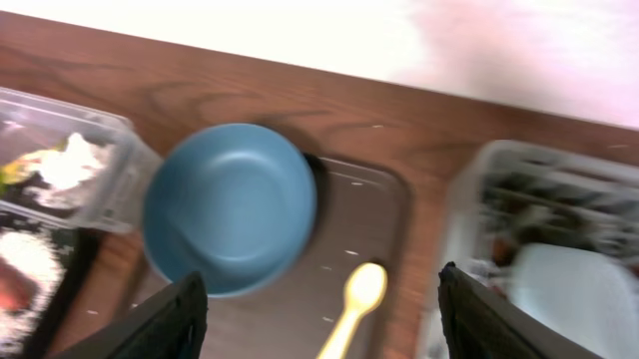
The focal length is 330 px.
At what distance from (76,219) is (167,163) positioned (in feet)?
0.354

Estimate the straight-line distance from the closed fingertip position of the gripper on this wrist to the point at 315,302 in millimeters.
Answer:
285

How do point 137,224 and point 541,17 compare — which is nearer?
point 541,17

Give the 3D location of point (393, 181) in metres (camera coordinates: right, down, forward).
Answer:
(0.095, 0.005, 0.400)

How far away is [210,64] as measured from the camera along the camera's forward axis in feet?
1.655

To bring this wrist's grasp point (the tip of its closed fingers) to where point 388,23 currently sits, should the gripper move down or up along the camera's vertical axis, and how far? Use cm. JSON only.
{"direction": "up", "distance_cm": 20.8}

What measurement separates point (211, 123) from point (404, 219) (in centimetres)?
29.7

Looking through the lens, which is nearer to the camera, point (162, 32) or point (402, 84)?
point (402, 84)

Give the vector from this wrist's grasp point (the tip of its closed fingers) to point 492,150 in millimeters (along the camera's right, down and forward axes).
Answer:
(165, -61, 206)

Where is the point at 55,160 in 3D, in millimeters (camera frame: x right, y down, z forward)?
(-338, -23, 416)

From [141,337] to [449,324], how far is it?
76 millimetres

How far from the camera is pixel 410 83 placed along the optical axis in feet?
1.452

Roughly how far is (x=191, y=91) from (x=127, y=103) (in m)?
0.103

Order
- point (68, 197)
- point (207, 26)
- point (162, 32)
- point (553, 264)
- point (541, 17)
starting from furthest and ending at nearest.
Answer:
point (162, 32), point (207, 26), point (68, 197), point (541, 17), point (553, 264)

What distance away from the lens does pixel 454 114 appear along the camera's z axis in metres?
0.428

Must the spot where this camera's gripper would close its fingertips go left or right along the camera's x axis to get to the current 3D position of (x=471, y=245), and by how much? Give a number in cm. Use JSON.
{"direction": "right", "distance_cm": 13.5}

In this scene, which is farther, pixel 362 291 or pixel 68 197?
pixel 68 197

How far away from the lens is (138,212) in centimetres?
40.3

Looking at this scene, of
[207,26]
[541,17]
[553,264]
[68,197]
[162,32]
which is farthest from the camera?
[162,32]

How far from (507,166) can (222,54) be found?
0.428m

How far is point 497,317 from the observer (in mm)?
66

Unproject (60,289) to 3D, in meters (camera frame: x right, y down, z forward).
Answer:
(-0.299, 0.131, 0.375)

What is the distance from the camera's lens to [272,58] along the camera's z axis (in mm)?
487

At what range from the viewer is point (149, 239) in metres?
0.363

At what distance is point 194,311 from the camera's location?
0.087 meters

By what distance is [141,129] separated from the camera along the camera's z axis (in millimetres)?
474

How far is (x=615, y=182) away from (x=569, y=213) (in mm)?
67
